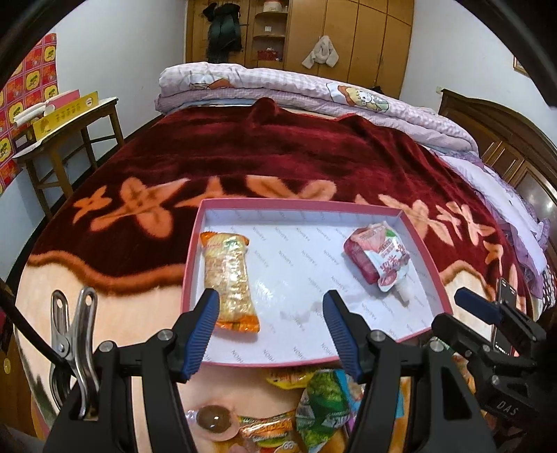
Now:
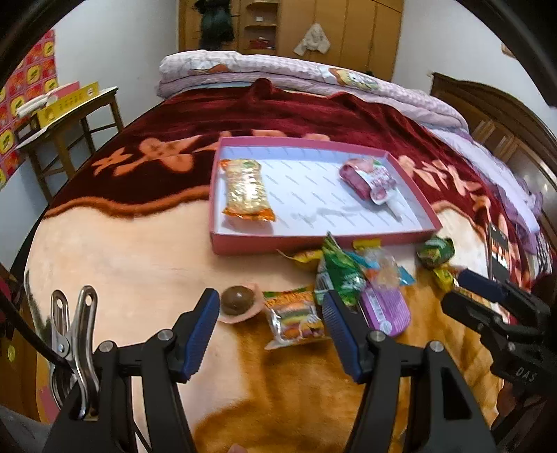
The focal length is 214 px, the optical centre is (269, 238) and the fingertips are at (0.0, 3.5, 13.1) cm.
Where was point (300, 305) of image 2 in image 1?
[278, 432]
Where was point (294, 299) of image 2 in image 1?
[271, 427]
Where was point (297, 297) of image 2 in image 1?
[275, 425]
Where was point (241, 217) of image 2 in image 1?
[219, 325]
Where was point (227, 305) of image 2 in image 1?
[203, 422]
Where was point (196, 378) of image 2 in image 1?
out of view
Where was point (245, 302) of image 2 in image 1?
[220, 423]
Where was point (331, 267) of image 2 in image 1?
[315, 405]
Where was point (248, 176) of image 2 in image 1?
[230, 264]
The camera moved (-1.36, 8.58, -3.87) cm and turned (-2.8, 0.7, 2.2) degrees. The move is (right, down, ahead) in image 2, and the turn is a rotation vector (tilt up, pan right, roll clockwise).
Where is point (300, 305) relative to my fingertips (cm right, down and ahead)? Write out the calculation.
In image 1: (278, 432)
Lens distortion: too large to triangulate
Depth by eye ≈ 15.1 cm
Right of the camera ≈ 2.3 cm
Down from the camera ≈ 4.9 cm
Offset = (right, down, depth) - fingertips = (2.3, 4.9, 15.1) - (0.0, 3.5, 13.1) = (2.3, 1.4, 2.0) cm
Between the fingers? no
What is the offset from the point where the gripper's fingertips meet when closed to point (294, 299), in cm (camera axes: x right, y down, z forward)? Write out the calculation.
In image 1: (271, 427)
Lens distortion: too large to triangulate
Depth by eye ≈ 15.4 cm
Right of the camera ≈ 1.9 cm
Down from the camera ≈ 4.6 cm
Offset = (right, down, depth) - fingertips = (1.9, 4.6, 15.4) - (0.0, 3.5, 13.1) = (1.9, 1.1, 2.3) cm
Between the fingers? no
